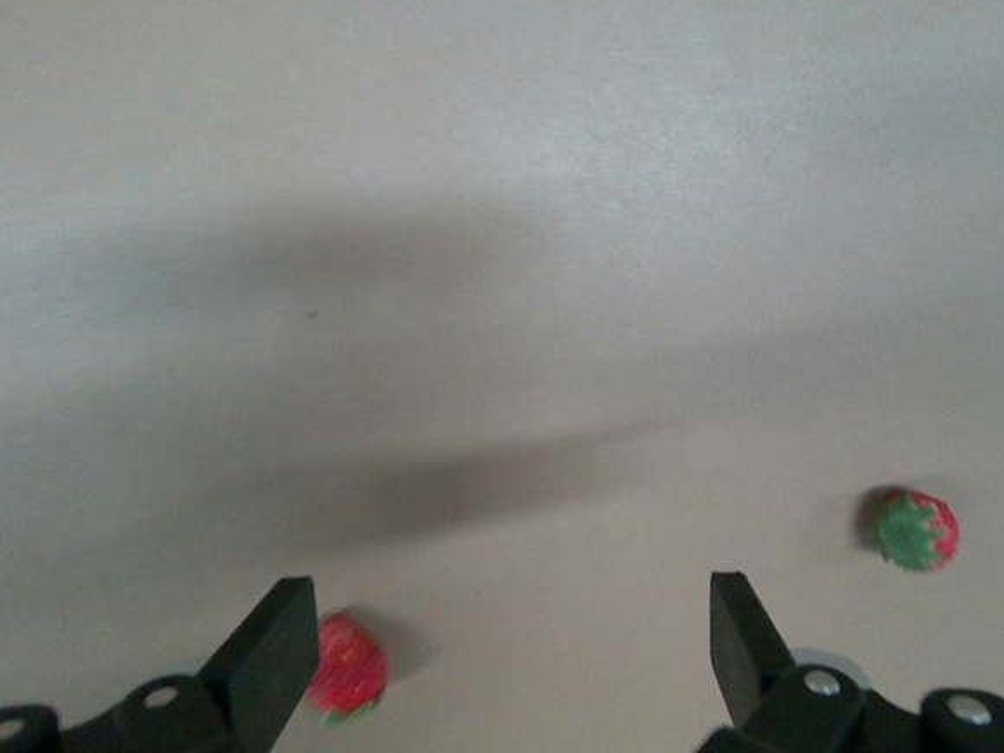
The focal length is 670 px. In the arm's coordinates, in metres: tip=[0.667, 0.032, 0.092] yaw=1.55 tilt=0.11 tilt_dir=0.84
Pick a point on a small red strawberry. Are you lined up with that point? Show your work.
Small red strawberry: at (348, 684)
Going straight down, the gripper lands at: (507, 449)
Offset right in the image ≈ -0.062 m
Offset up in the image ≈ -0.082 m
Image right, in the arm's axes = (cos(yaw), sin(yaw)) = (cos(1.55), sin(1.55)) = (0.021, 1.000)
Image up, in the arm's axes = (-sin(yaw), cos(yaw)) = (-1.000, 0.021)
Move = offset right × image right + offset up × image up = -0.062 × (0.021, 1.000) + (-0.082) × (-1.000, 0.021) = (0.081, -0.064) m
Goal = tip + move = (0.667, 0.032) + (0.081, -0.064) = (0.748, -0.032) m
Distance to move = √(0.081² + (-0.064)²) = 0.103 m
Lined up (within 0.02 m)? 0.103 ≥ 0.02, so no
